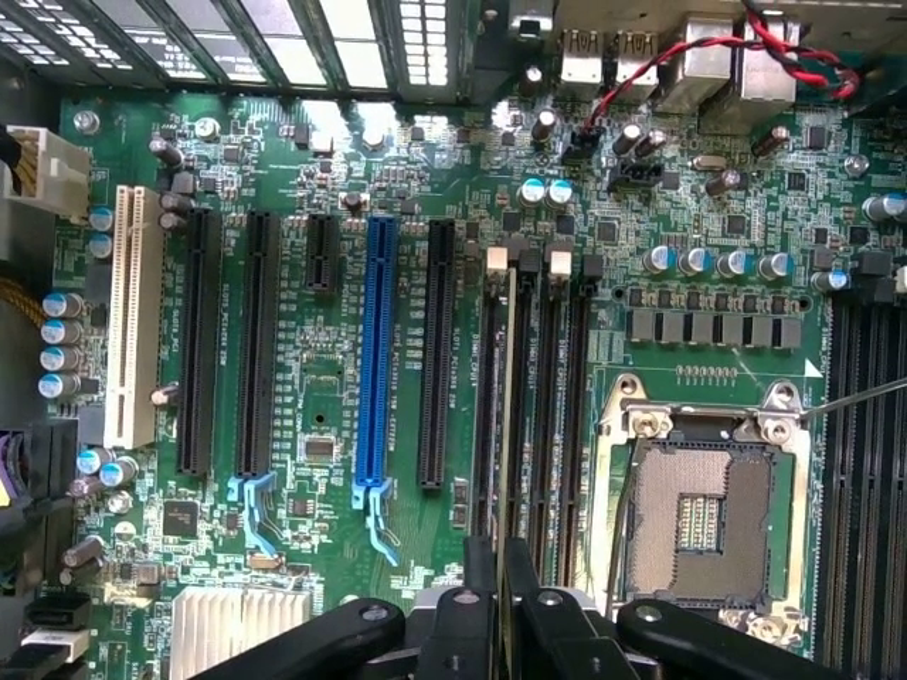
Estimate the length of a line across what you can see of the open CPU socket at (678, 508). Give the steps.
Actual size ~ 7.7 cm
Edges: (593, 505), (806, 513)
Size in pixels = sqrt((806 - 593)**2 + (513 - 505)**2) = 213 px
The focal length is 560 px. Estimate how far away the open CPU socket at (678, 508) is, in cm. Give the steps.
Depth = focal length * actual size / size in pixels = 560 * 7.7 / 213 = 20.2 cm
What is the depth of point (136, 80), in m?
0.19
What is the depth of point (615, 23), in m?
0.17
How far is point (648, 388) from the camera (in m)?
0.20
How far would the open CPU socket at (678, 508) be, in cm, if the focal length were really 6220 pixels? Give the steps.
Depth = focal length * actual size / size in pixels = 6220 * 7.7 / 213 = 224.9 cm
